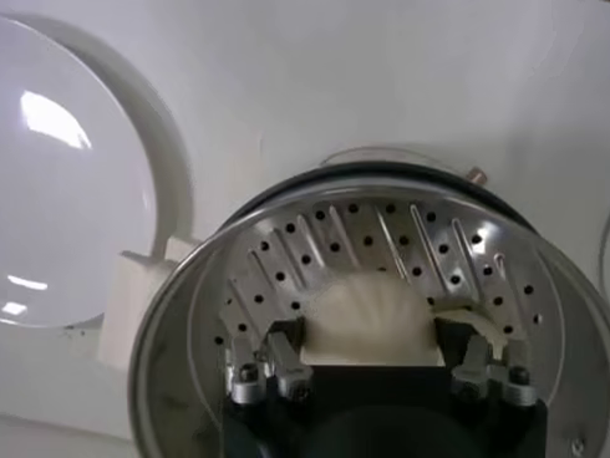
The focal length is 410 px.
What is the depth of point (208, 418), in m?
0.298
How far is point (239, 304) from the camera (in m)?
0.303
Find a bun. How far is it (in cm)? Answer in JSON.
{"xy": [365, 321], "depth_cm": 22.8}
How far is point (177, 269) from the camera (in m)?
0.211
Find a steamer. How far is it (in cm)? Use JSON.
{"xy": [359, 244], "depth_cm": 28.5}
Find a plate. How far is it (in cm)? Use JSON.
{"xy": [34, 187], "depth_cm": 42.8}
